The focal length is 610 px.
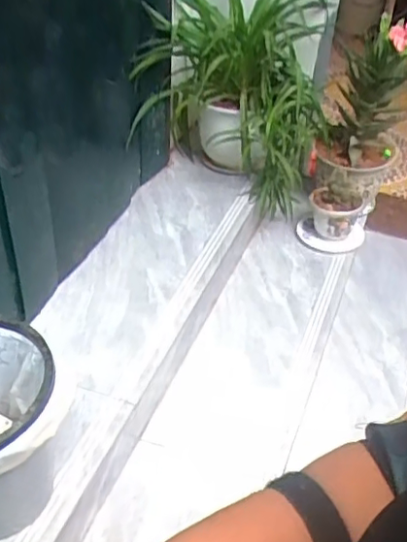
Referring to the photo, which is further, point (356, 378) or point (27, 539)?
point (356, 378)

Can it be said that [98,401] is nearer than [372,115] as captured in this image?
Yes

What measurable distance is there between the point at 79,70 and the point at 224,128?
1.609 ft

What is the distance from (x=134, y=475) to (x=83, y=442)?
164 millimetres

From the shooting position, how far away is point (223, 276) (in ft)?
5.091

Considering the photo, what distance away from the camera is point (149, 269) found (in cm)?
146.6

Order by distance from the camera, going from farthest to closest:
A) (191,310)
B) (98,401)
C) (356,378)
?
(356,378), (191,310), (98,401)

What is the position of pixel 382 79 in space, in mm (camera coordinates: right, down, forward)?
(467, -499, 1613)

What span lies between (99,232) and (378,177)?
0.853 meters

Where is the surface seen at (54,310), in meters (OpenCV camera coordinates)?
(-0.319, 0.087, 1.339)

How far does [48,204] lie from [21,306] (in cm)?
21.4

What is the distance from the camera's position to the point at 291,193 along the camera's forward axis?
5.832 feet

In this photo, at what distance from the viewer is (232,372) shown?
1378 mm

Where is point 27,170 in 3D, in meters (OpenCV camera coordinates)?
(-0.327, -0.187, 1.178)

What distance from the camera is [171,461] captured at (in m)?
1.229

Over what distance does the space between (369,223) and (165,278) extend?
32.15 inches

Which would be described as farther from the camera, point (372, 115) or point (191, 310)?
point (372, 115)

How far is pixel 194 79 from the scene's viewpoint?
1808 mm

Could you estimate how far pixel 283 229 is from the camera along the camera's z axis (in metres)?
1.784

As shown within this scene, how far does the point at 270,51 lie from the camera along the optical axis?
5.262 feet

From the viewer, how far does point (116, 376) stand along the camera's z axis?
3.930 feet

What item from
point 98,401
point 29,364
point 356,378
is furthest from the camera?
point 356,378

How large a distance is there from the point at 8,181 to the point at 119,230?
1.519 feet
